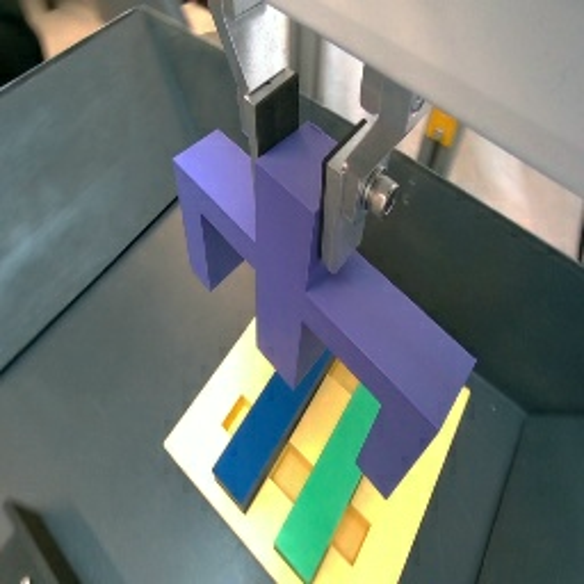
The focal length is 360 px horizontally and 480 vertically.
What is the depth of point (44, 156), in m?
0.478
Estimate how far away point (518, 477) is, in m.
0.377
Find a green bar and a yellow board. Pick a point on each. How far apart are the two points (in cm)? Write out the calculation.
Green bar: pixel (306, 534), depth ≈ 29.6 cm
Yellow board: pixel (375, 539), depth ≈ 31.8 cm
Difference across the image ≈ 6.5 cm
Depth difference = 31.8 − 29.6 = 2.2 cm
Distance = √(difference across the image² + depth difference²) = √(6.5² + 2.2²) = 6.9 cm
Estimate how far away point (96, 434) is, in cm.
41.3
